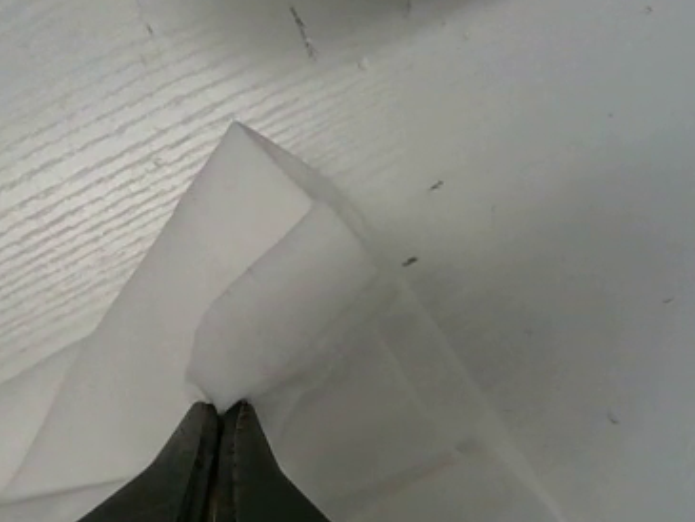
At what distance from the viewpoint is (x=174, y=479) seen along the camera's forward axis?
0.321 ft

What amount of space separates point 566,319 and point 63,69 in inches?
6.12

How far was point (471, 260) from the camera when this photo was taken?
21.4cm

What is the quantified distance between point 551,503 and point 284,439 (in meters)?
0.079

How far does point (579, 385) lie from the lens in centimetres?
21.8

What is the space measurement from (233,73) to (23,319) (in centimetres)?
9.0

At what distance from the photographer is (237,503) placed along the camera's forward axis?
3.55 inches

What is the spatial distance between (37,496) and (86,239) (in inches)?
2.98

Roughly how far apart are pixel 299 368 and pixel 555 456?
0.255ft

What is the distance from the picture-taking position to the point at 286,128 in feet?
0.684

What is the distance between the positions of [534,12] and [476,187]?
0.160 ft

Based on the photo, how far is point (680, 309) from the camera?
22.1 cm

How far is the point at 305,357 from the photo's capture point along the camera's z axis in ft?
0.685

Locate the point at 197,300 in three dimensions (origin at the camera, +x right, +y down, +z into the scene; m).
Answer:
(-0.042, 0.011, 0.206)

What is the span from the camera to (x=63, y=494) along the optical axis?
20.2cm

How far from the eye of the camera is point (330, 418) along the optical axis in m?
0.210

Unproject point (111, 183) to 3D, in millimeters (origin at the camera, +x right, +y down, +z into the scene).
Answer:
(-65, -21, 203)

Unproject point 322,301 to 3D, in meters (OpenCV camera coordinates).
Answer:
(-0.007, 0.012, 0.210)
